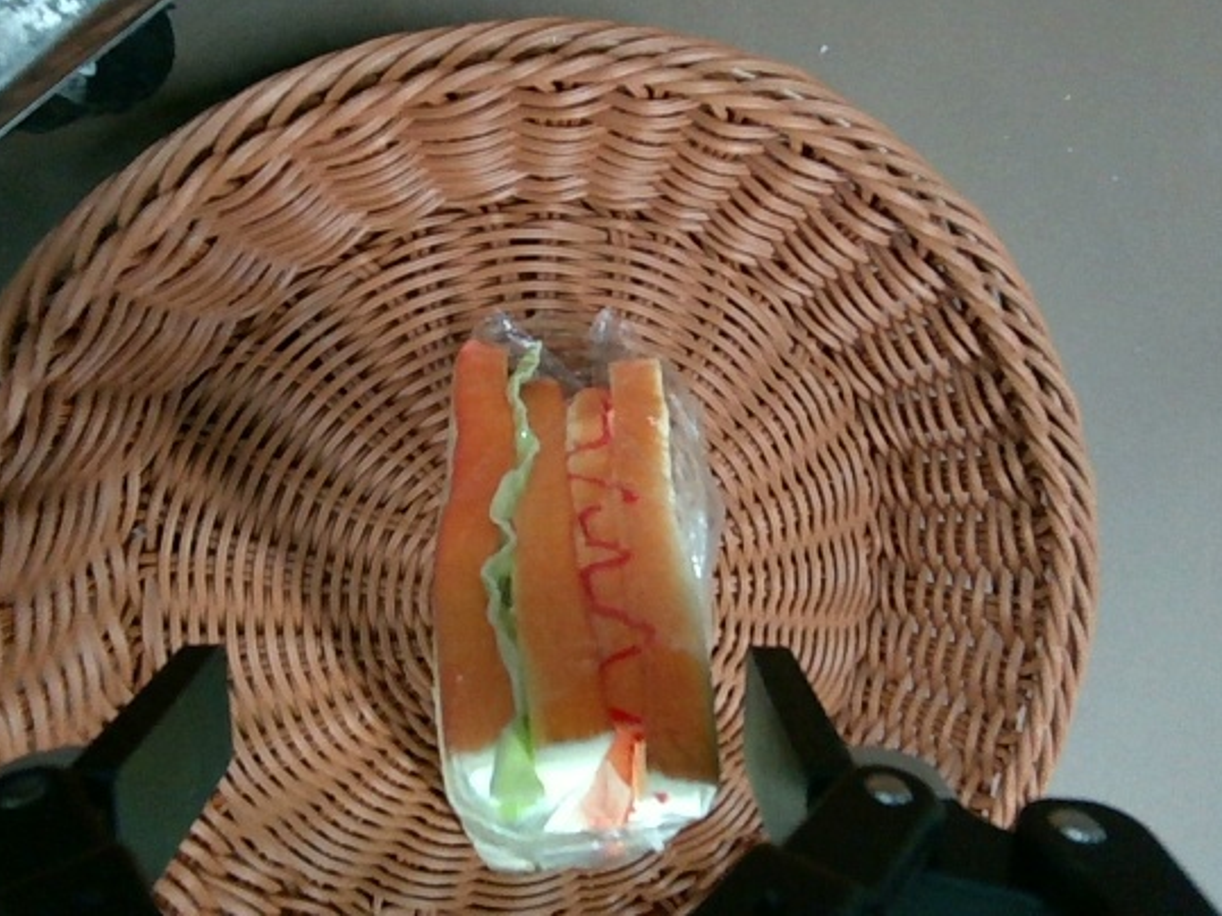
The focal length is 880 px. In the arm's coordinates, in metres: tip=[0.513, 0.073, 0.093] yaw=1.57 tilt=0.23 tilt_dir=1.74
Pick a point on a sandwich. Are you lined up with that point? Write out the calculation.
Sandwich: at (576, 599)
Where the gripper would land: (493, 665)
Gap right in the image ≈ 0.013 m
Gap up in the image ≈ 0.015 m
Image right, in the arm's axes = (cos(yaw), sin(yaw)) = (cos(1.57), sin(1.57)) = (0.001, 1.000)
Image up, in the arm's axes = (-sin(yaw), cos(yaw)) = (-1.000, 0.001)
Move = gap right × image right + gap up × image up = 0.013 × (0.001, 1.000) + 0.015 × (-1.000, 0.001) = (-0.015, 0.013) m
Target = tip + move = (0.513, 0.073) + (-0.015, 0.013) = (0.498, 0.086) m
Distance to move = √((-0.015)² + 0.013²) = 0.01985 m
Lined up (within 0.02 m)? 0.01985 < 0.02, so yes
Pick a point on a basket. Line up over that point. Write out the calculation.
Basket: at (168, 440)
Where the gripper would land: (493, 665)
Gap right in the image ≈ -0.070 m
Gap up in the image ≈ 0.031 m
Image right, in the arm's axes = (cos(yaw), sin(yaw)) = (cos(1.57), sin(1.57)) = (0.001, 1.000)
Image up, in the arm's axes = (-sin(yaw), cos(yaw)) = (-1.000, 0.001)
Move = gap right × image right + gap up × image up = -0.070 × (0.001, 1.000) + 0.031 × (-1.000, 0.001) = (-0.031, -0.070) m
Target = tip + move = (0.513, 0.073) + (-0.031, -0.070) = (0.482, 0.003) m
Distance to move = √((-0.031)² + (-0.070)²) = 0.077 m
Lined up to begin with (within 0.02 m)? 0.077 ≥ 0.02, so no
